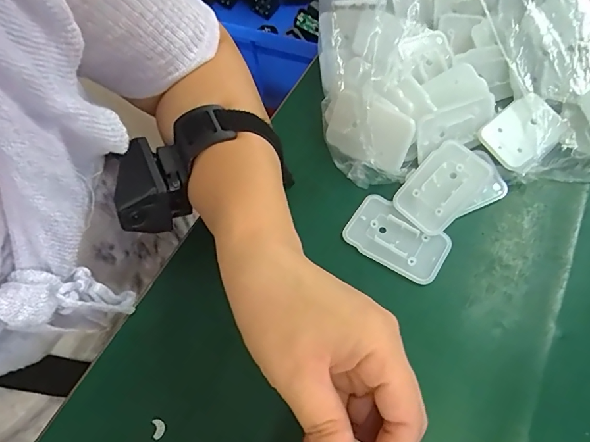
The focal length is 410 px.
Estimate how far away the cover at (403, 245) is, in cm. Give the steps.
Edge pixels: (353, 213), (442, 265)
Physical size ≈ 7.1 cm
Apparent size = sqrt((442 - 353)^2 + (265 - 213)^2) = 103 px
Distance from the camera = focal length * physical size / apparent size = 410 * 7.1 / 103 = 28.3 cm
